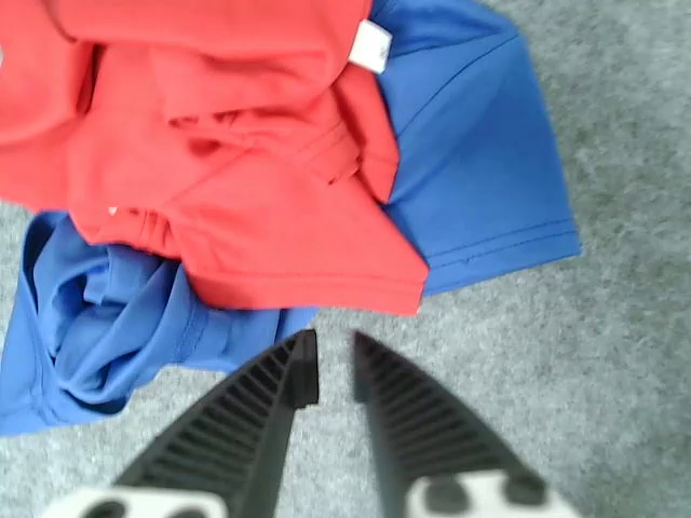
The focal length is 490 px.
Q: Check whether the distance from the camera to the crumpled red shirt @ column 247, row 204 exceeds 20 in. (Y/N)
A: N
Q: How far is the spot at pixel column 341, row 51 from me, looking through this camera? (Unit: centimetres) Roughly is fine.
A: Roughly 18 cm.
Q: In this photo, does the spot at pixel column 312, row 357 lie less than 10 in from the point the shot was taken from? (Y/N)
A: Y
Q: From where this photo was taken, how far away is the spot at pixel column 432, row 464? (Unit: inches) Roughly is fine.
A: 3 in.
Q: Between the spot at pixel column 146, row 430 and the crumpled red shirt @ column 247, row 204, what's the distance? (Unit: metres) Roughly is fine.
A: Close to 0.15 m.
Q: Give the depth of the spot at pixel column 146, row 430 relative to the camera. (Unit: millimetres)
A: That's 267 mm.
